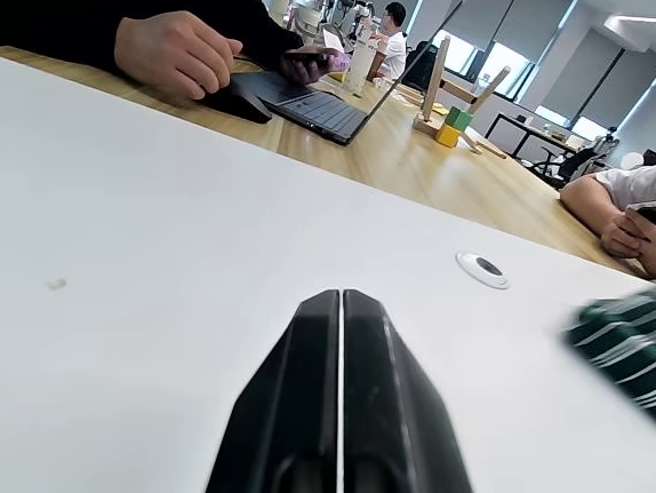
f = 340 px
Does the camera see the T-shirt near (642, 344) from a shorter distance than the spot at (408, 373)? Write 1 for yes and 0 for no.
0
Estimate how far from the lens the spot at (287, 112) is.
Approximately 52 cm.
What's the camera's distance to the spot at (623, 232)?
Approximately 62 cm.
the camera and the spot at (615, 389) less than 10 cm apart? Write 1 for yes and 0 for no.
0
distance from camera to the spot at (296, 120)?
Looks like 52 cm.
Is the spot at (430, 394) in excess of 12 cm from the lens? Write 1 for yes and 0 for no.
0
